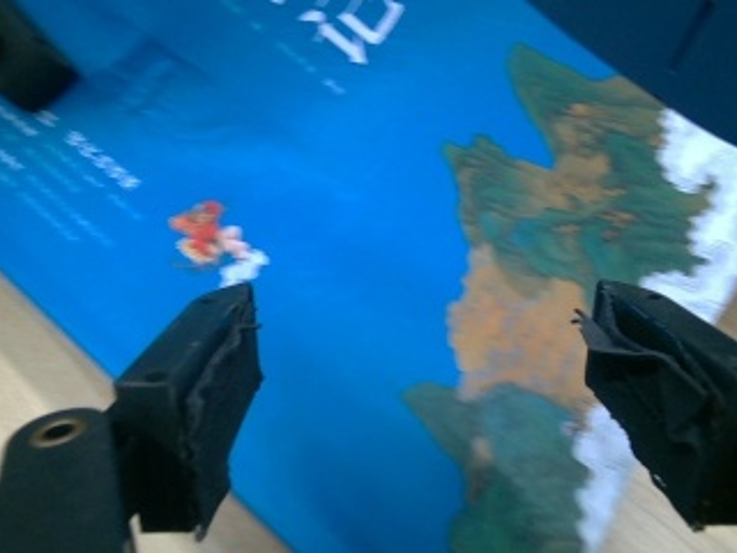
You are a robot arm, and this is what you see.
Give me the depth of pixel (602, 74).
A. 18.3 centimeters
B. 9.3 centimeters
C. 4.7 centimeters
A
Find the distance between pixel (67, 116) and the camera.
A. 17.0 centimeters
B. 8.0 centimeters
A
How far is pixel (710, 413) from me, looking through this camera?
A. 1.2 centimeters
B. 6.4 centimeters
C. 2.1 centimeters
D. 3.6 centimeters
B
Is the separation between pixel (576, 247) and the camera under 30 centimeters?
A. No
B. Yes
B
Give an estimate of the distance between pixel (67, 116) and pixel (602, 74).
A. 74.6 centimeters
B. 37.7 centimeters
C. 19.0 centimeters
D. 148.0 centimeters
C
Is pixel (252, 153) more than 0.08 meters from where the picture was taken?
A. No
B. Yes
B
